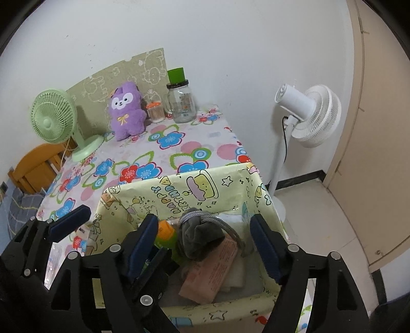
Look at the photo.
| viewer distance to point [247, 47] | 456 millimeters |
| farther from lens, point [167, 182] or point [141, 153] | point [141, 153] |
| the pink packet seen at [212, 271] vs the white standing fan seen at [307, 115] nearer | the pink packet |
| the pale yellow cartoon-print storage box seen at [179, 187] depth value | 184 millimeters |
| viewer distance to the purple plush seen at [126, 110] | 465 millimeters |
| point [89, 137] distance from lens | 563 millimeters |
| depth to point [182, 137] | 439 millimeters |
| depth at point [326, 128] | 408 millimeters |
